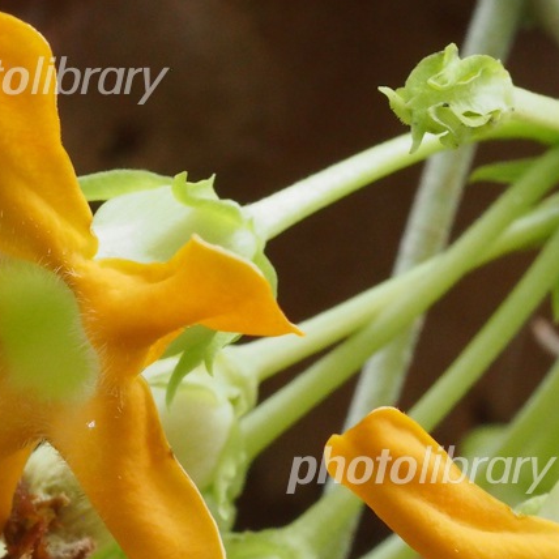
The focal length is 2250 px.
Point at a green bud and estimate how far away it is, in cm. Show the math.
Position in the image: (166, 218)
Edges: (85, 195), (260, 238)
Span in the image = √((260 − 85)² + (238 − 195)²) = 180 px
Real span ≈ 1.1 cm
Depth = focal length × real span ÷ span in the image = 2250 × 1.1 ÷ 180 = 13.8 cm
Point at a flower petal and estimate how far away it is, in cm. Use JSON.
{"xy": [153, 523], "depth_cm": 12.1}
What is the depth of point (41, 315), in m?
0.130
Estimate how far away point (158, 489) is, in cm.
12.2
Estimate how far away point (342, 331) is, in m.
0.151
